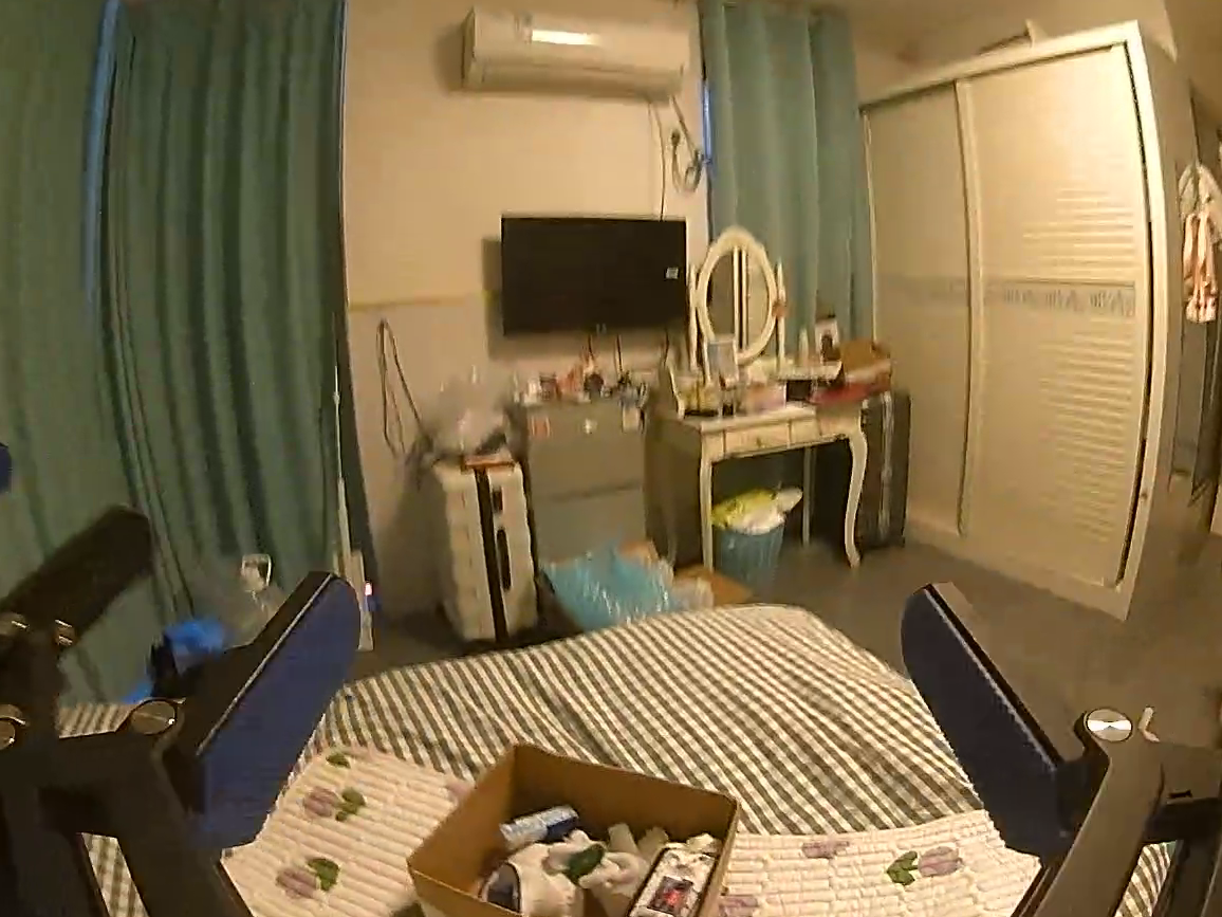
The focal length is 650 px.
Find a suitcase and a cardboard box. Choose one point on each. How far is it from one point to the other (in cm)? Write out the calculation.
Suitcase: at (484, 551), depth: about 194.0 cm
Cardboard box: at (449, 866), depth: about 42.7 cm
Difference across the image: about 31.6 cm
Depth difference = 194.0 - 42.7 = 151.3 cm
Total distance = sqrt(difference across the image^2 + depth difference^2) = sqrt(31.6^2 + 151.3^2) = 154.6 cm
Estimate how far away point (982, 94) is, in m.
2.104
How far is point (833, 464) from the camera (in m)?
2.600
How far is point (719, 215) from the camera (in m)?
2.585
